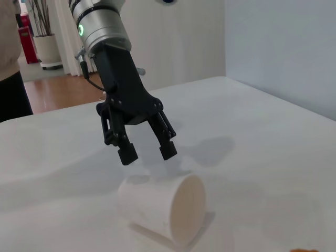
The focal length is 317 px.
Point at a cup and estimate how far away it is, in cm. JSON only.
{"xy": [163, 207], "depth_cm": 31.4}
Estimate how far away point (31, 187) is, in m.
0.473
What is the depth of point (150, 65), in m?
1.929
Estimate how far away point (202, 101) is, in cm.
73.9
